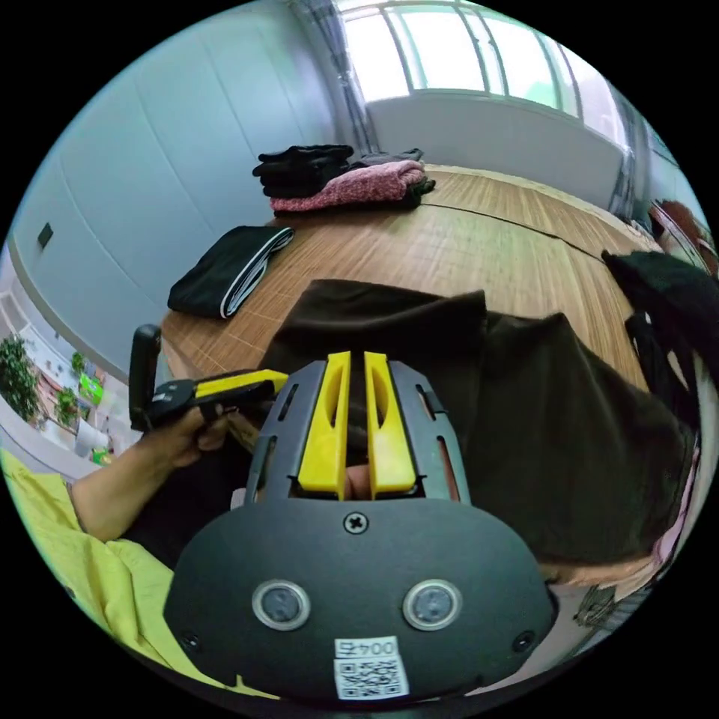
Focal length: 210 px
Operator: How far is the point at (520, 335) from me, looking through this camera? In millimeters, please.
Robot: 261
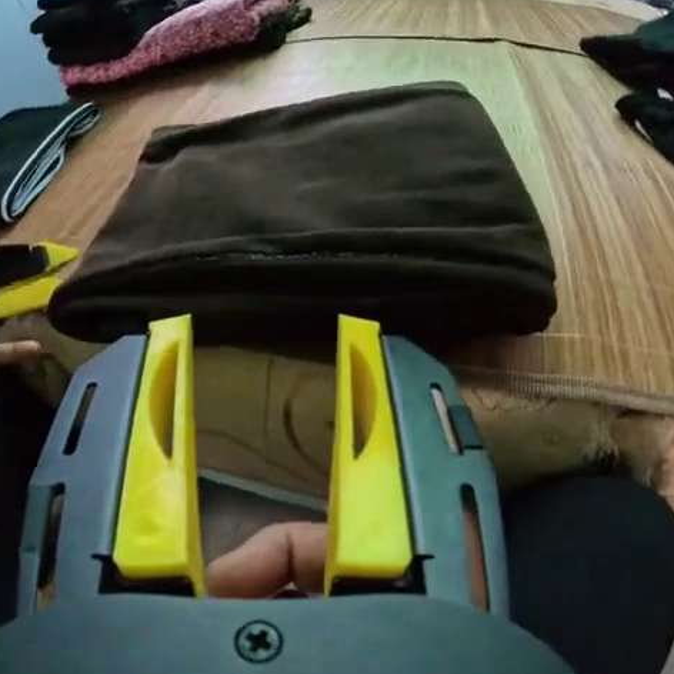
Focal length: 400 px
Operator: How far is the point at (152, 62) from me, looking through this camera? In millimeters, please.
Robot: 810
